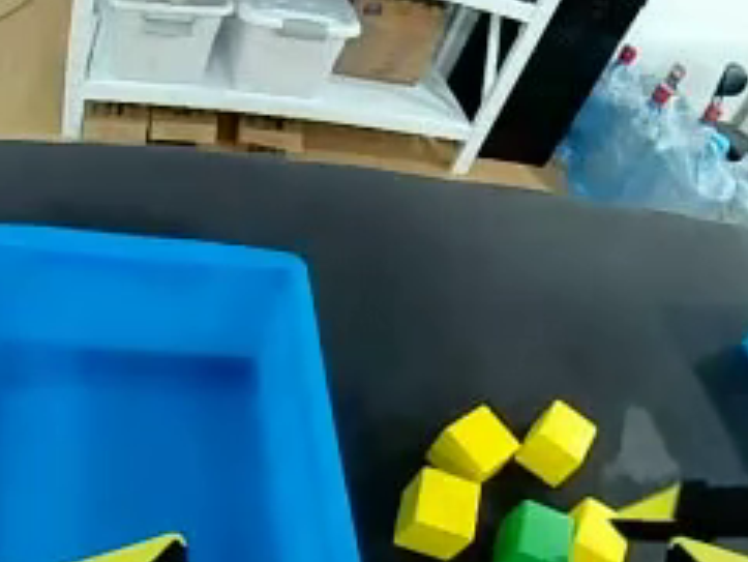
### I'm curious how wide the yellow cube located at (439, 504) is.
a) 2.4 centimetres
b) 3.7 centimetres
b)

